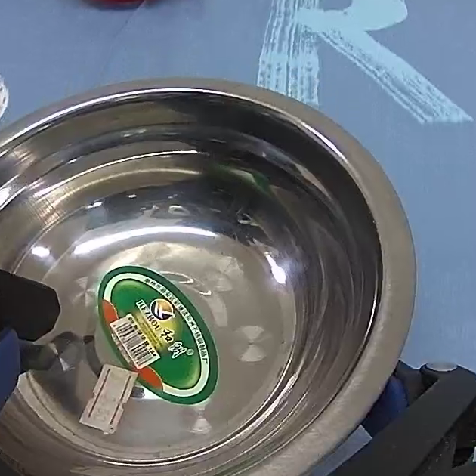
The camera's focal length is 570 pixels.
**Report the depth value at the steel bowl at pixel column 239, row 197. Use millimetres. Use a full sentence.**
Measured from the camera, the steel bowl at pixel column 239, row 197 is 170 millimetres away.

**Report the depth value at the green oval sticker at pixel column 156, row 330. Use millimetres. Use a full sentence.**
Measured from the camera, the green oval sticker at pixel column 156, row 330 is 157 millimetres away.

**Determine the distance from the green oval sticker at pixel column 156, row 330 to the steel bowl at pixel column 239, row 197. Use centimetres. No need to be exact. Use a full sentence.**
The real-world distance between the green oval sticker at pixel column 156, row 330 and the steel bowl at pixel column 239, row 197 is approximately 5 centimetres.

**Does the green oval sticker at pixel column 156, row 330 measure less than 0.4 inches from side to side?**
no

